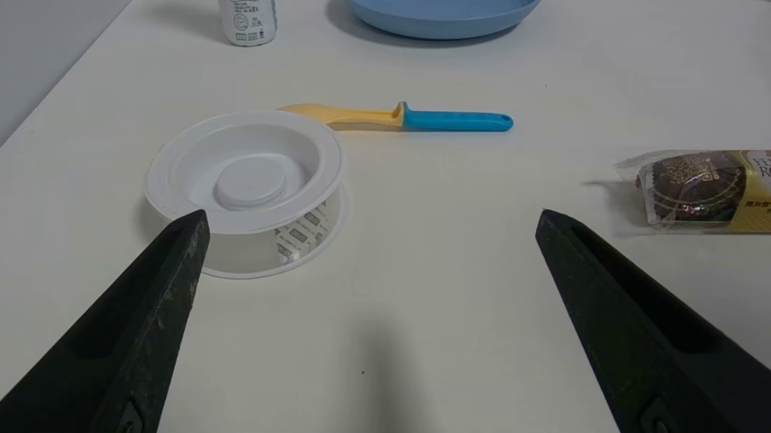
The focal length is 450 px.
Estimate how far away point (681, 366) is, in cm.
7.1
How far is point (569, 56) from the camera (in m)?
0.374
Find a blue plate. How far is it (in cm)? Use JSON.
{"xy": [430, 6], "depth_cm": 45.3}
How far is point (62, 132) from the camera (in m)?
0.318
